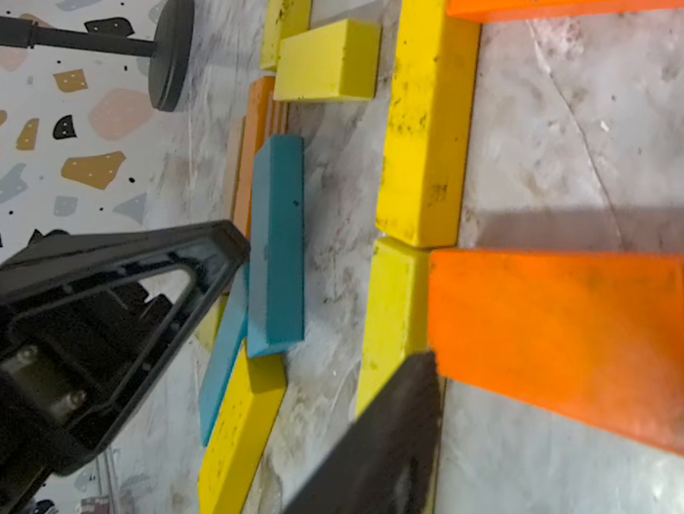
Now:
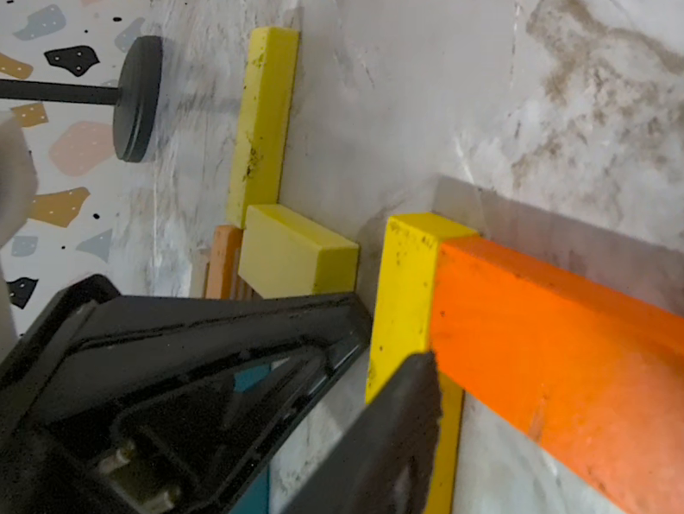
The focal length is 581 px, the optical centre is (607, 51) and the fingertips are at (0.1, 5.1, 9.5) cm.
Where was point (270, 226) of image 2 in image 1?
[302, 45]
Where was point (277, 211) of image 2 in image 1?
[308, 33]
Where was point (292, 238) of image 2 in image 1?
[321, 46]
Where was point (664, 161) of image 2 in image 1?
out of view
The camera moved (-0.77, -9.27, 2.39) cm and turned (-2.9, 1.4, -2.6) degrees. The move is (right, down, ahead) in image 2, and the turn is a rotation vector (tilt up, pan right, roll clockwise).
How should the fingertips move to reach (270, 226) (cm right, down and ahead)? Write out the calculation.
In image 1: (302, 45)
Lens distortion: small
With the camera's turn undone = (302, 45) rotated by (2.9, -1.4, 2.6) degrees = (284, 1)
Shift in y = 1 - 226 = -225 px
Pixels from centre = 1 - 51 = -50 px
Depth = (focal length · move down - pixels from centre · move ahead) / shift = (581 · (-9.27) - (-50) · 2.39) / (-225) = (-5385.87 - (-119.5)) / (-225) = -5266.37 / (-225) = 23.4 cm
Right of the camera ≈ -13.6 cm
Down from the camera ≈ 6.6 cm
Offset = (right, down, depth) - fingertips = (-13.6, 6.6, 23.4) - (0.1, 5.1, 9.5) = (-13.7, 1.5, 13.9) cm
Between the fingers? no
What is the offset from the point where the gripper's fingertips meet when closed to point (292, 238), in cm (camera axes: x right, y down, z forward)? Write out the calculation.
In image 1: (321, 46)
Lens distortion: small
With the camera's turn undone = (321, 46) rotated by (2.9, -1.4, 2.6) degrees = (304, 3)
Shift in y = 3 - 238 = -235 px
Pixels from centre = 3 - 51 = -48 px
Depth = (focal length · move down - pixels from centre · move ahead) / shift = (581 · (-9.27) - (-48) · 2.39) / (-235) = (-5385.87 - (-114.72)) / (-235) = -5271.15 / (-235) = 22.4 cm
Right of the camera ≈ -12.1 cm
Down from the camera ≈ 6.8 cm
Offset = (right, down, depth) - fingertips = (-12.1, 6.8, 22.4) - (0.1, 5.1, 9.5) = (-12.2, 1.7, 12.9) cm
Between the fingers? no
